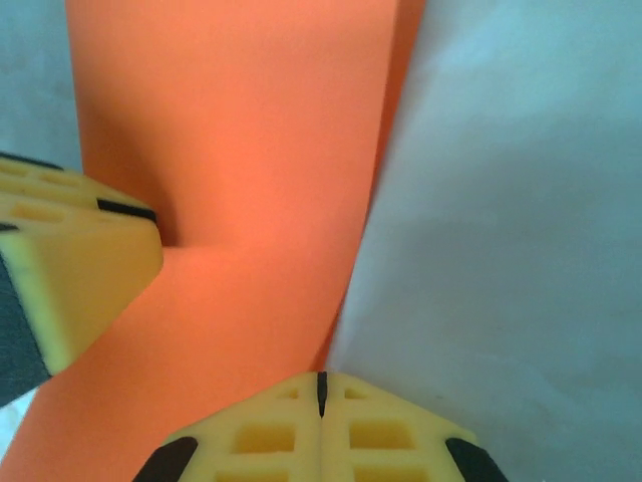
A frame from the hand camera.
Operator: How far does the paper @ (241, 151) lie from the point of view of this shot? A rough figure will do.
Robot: approx. 11 centimeters
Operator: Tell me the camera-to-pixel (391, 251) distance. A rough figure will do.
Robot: approx. 9 centimeters
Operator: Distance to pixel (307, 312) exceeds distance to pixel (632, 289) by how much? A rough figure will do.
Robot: approx. 3 centimeters
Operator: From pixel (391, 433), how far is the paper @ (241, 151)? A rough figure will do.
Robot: approx. 8 centimeters
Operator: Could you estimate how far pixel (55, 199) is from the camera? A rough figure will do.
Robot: approx. 10 centimeters
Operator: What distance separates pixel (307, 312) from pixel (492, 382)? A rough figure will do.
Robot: approx. 5 centimeters
